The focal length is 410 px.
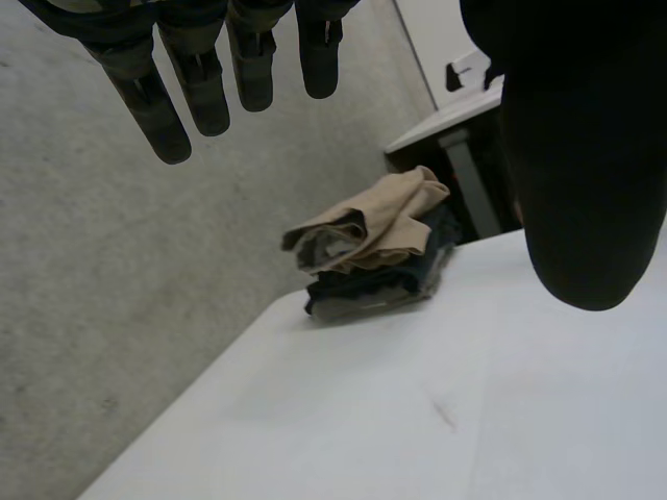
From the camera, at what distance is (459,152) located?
1.65 m

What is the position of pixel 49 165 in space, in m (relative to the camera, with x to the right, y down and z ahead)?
(-0.447, -0.139, 0.636)

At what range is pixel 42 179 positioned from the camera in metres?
0.62

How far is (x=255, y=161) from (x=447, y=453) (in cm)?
86.7

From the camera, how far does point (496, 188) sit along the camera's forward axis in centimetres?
174.5

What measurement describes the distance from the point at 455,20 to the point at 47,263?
8.003 feet

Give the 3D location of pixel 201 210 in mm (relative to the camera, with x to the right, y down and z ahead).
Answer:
(-281, -90, 864)

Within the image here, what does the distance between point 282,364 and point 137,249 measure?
0.34m

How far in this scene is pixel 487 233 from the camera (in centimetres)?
173.2

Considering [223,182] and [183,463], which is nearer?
[183,463]

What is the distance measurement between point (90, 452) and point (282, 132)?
2.938 ft

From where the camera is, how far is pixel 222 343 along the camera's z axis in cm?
82.4

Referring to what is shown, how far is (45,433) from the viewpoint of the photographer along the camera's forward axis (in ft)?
1.80

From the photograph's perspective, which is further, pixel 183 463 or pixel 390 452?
pixel 183 463

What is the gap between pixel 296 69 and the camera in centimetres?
132.9

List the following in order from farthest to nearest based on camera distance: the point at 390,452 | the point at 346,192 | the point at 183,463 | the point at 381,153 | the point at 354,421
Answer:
the point at 381,153
the point at 346,192
the point at 183,463
the point at 354,421
the point at 390,452

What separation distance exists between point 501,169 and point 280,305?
1.26 meters

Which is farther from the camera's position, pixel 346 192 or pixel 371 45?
pixel 371 45

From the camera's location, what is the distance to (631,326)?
0.37 m

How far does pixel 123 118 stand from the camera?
765 mm

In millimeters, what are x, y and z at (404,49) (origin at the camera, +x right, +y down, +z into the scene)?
(415, -1205, 2400)

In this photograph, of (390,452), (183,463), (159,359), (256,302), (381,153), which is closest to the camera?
(390,452)

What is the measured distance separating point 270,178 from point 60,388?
2.209 ft
